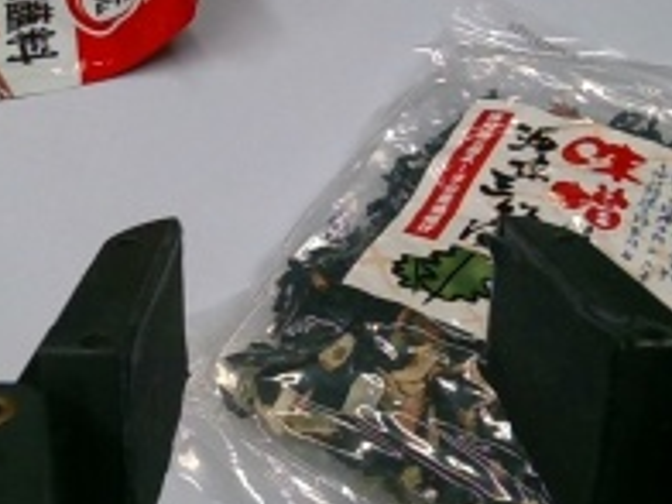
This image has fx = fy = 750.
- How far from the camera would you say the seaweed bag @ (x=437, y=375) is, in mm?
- 230 mm
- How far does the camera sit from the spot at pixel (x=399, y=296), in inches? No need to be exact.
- 10 in
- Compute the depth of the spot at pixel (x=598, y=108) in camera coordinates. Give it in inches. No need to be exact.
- 13 in
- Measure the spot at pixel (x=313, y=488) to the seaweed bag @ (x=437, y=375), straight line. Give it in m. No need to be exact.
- 0.05 m
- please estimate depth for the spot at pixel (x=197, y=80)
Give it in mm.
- 369 mm
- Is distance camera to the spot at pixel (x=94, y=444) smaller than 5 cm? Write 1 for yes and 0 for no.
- 0
